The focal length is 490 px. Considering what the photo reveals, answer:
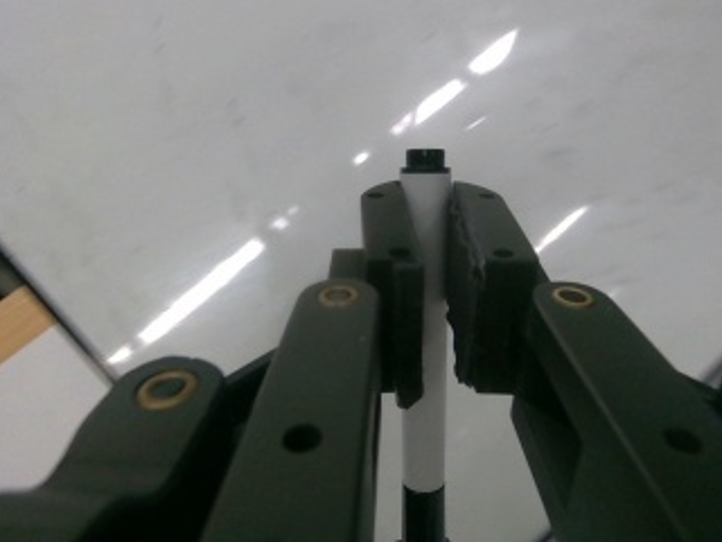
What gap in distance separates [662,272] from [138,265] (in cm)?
17.5

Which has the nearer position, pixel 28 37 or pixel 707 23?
pixel 28 37

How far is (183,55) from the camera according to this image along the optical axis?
0.15 metres

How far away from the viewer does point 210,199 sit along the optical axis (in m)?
0.15

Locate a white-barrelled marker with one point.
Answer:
(427, 328)

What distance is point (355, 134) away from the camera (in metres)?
0.16

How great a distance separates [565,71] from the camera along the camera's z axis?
0.17 metres

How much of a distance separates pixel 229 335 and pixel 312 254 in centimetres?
3.6

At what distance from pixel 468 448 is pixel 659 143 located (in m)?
0.13

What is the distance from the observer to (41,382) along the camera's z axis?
308mm

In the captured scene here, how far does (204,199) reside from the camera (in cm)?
15.5

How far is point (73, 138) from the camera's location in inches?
5.96

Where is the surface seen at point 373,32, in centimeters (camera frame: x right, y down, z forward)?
(0.4, -7.9, 16.1)

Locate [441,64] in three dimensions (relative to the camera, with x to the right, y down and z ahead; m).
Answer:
(0.027, -0.069, 0.163)

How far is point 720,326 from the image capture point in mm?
169

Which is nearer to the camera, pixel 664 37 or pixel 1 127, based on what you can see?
pixel 1 127

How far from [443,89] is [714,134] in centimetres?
10.3
